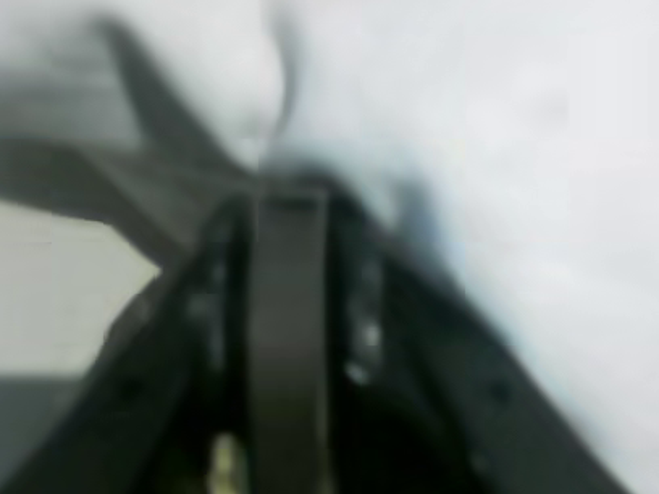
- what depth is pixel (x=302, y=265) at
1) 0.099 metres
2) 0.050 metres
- 1)
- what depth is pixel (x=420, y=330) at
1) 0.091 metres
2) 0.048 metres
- 1)
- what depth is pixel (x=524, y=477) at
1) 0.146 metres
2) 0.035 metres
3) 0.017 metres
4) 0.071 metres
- 4)
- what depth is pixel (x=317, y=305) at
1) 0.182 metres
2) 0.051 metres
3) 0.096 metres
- 3)
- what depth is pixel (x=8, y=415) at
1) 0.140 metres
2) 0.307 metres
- 1)
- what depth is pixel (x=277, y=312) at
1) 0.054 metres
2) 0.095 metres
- 2)
